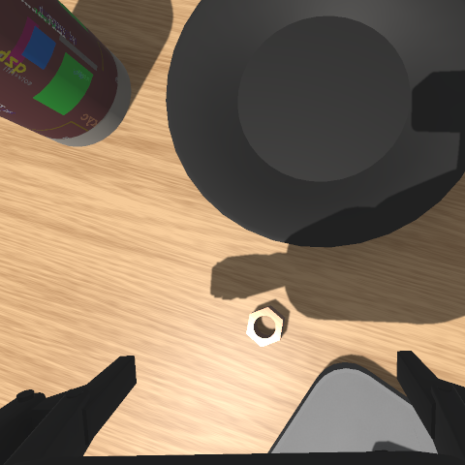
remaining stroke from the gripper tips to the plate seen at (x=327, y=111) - 8.7 centimeters.
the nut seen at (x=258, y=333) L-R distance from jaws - Left by 0.8 centimeters.
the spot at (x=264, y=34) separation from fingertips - 19.3 centimeters.
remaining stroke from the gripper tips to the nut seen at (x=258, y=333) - 6.1 centimeters.
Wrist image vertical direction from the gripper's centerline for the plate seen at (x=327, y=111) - Up.
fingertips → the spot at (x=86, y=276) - 14.7 centimeters.
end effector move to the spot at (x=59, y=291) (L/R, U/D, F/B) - Left by 13.6 centimeters; up by 0.6 centimeters; forward by 8.6 centimeters.
